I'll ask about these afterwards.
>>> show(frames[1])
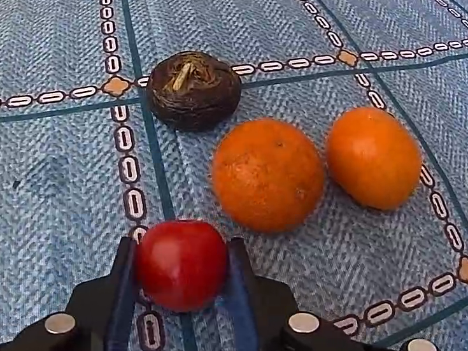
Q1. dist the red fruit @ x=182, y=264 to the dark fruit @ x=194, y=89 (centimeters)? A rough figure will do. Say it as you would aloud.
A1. Seven centimetres

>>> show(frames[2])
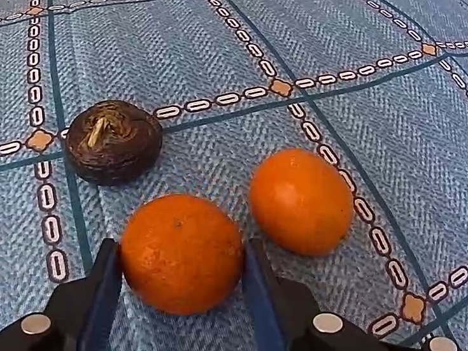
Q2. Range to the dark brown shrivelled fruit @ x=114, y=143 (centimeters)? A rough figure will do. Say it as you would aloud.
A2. Fifteen centimetres

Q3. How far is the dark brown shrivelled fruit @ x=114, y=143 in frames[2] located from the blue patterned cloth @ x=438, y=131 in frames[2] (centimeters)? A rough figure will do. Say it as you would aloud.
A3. Seventeen centimetres

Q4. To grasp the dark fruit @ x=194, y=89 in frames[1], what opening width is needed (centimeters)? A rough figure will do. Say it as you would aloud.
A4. Four centimetres

